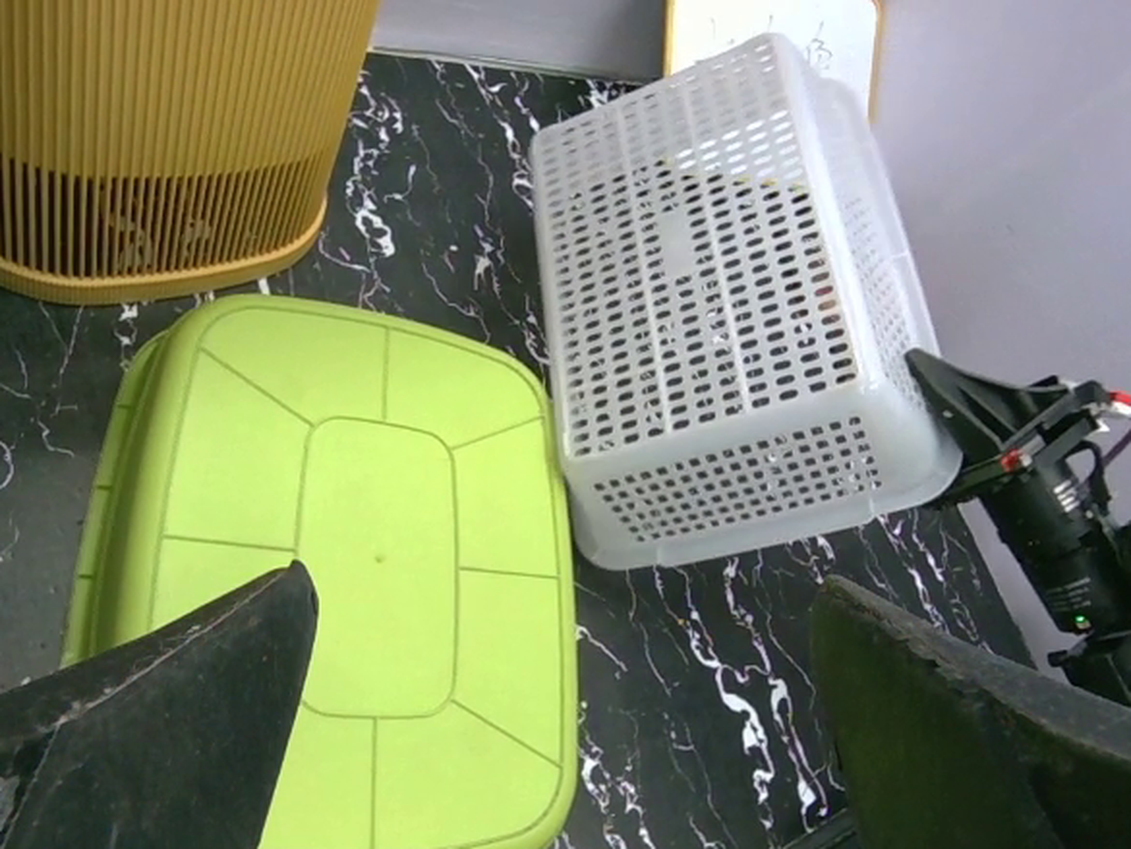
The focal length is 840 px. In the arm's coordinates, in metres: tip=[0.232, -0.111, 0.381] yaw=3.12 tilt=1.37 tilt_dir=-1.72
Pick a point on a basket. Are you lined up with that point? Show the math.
Basket: at (722, 289)
Going straight down, the gripper lands at: (205, 780)
Error right in the image ≈ 0.207 m
Error up in the image ≈ 0.268 m
Image right, in the arm's axes = (cos(yaw), sin(yaw)) = (cos(3.12), sin(3.12)) = (-1.000, 0.022)
Image up, in the arm's axes = (-sin(yaw), cos(yaw)) = (-0.022, -1.000)
Move = error right · image right + error up · image up = 0.207 · (-1.000, 0.022) + 0.268 · (-0.022, -1.000) = (-0.213, -0.263) m
Goal = tip + move = (0.232, -0.111) + (-0.213, -0.263) = (0.019, -0.374) m
Distance to move = √((-0.213)² + (-0.263)²) = 0.338 m
Lined up (within 0.02 m)? 0.338 ≥ 0.02, so no
